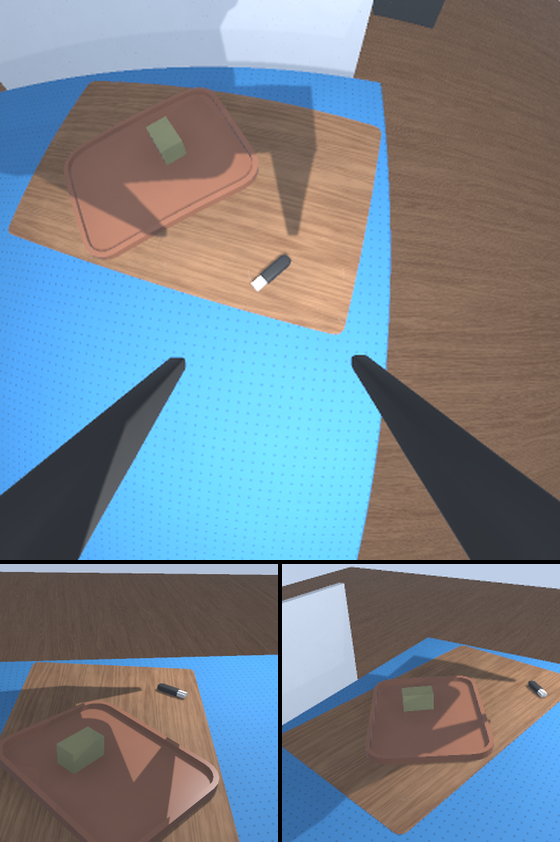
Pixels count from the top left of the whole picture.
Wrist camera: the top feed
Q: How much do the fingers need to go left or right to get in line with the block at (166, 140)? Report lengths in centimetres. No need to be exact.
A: 14 centimetres left
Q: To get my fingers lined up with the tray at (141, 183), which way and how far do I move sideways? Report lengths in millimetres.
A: 175 millimetres left
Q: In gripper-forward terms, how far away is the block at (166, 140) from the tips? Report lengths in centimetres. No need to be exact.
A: about 29 centimetres
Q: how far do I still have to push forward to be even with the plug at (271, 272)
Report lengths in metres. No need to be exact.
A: about 0.26 metres
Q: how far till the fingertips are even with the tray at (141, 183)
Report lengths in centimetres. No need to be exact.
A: about 31 centimetres
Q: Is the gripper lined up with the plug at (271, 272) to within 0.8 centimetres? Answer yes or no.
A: no
